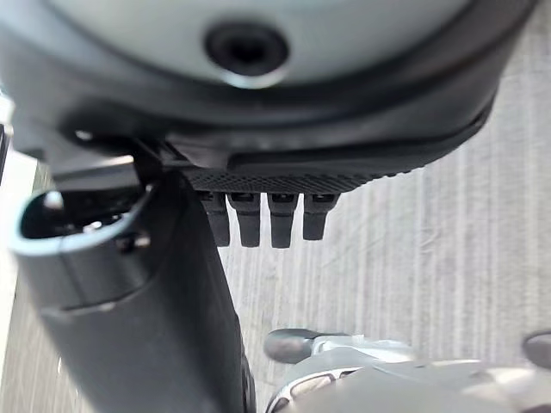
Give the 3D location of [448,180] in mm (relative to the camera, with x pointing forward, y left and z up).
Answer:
(553, -368, 76)

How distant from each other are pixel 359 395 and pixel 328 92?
7.45 inches

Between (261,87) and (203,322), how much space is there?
53 mm

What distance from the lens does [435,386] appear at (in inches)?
6.54

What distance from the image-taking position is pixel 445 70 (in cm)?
4.6

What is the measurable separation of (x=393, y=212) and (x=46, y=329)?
2.019ft

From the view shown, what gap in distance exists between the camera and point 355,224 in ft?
1.992

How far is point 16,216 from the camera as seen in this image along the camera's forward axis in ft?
0.173

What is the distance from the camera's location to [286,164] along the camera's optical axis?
0.065 m

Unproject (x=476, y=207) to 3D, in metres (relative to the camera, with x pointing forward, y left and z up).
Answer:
(0.525, -0.405, 0.017)

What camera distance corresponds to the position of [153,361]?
0.057 metres

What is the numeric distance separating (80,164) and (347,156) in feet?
0.186

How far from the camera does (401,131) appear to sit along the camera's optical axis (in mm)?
56

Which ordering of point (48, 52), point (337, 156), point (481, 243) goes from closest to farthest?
point (48, 52), point (337, 156), point (481, 243)

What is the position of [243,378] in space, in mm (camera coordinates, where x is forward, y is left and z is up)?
(86, 11, -53)

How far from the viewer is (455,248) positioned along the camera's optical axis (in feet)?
1.736

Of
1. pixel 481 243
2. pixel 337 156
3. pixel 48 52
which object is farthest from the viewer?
pixel 481 243

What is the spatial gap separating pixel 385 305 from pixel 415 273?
9.2cm

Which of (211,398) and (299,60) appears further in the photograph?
(211,398)

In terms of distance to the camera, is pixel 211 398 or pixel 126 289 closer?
pixel 126 289

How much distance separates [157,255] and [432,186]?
2.071ft

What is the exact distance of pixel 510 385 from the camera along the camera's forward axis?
0.162 metres

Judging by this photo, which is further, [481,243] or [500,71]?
[481,243]
